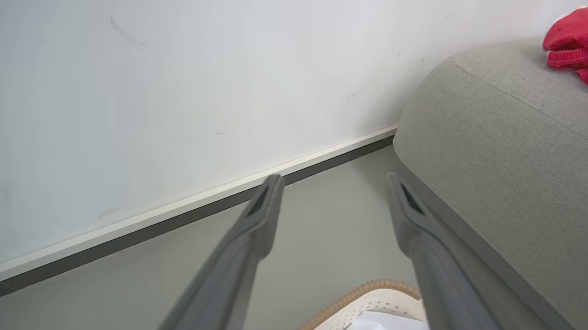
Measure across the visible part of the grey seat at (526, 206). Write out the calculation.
Actual span ~ 48.0 cm
Endpoints: (526, 39), (526, 302)
Apparent span = 302 - 39 = 263 px
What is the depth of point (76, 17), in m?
0.249
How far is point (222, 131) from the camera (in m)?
0.436
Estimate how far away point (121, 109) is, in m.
0.328
